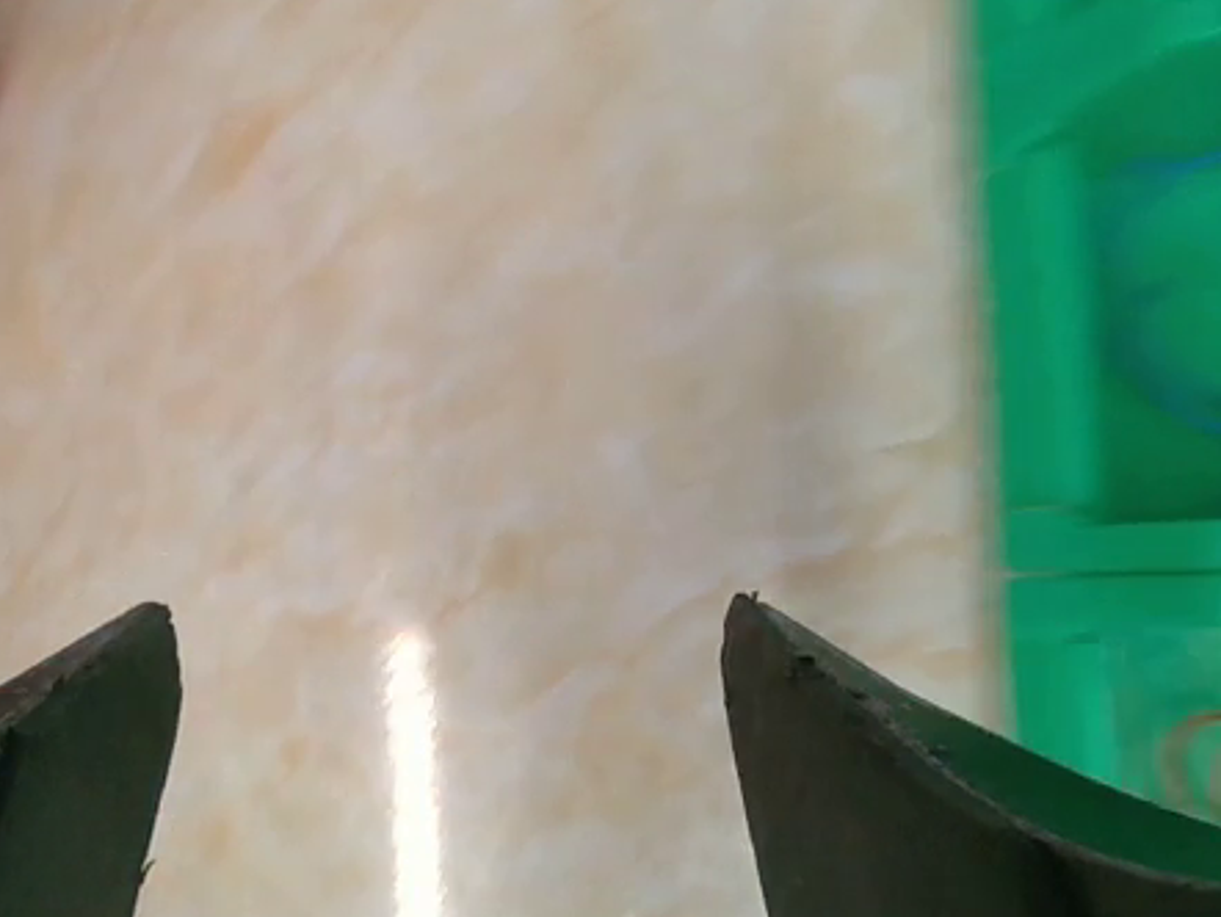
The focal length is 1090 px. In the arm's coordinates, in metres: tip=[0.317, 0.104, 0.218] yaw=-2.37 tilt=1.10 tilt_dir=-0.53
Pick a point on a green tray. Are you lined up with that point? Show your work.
Green tray: pixel (1208, 769)
Going straight down, the gripper lands at: (764, 641)
Offset right in the picture ≈ 0.111 m
Offset up in the picture ≈ -0.032 m
Picture right, in the arm's axes = (cos(yaw), sin(yaw)) = (cos(-2.37), sin(-2.37)) = (-0.717, -0.697)
Picture up, in the arm's axes = (-sin(yaw), cos(yaw)) = (0.697, -0.717)
Move = offset right * picture right + offset up * picture up = 0.111 * (-0.717, -0.697) + (-0.032) * (0.697, -0.717) = (-0.102, -0.054) m
Goal = tip + move = (0.317, 0.104) + (-0.102, -0.054) = (0.215, 0.050) m
Distance to move = sqrt((-0.102)^2 + (-0.054)^2) = 0.115 m
Lined up (within 0.02 m)? 0.115 >= 0.02, so no
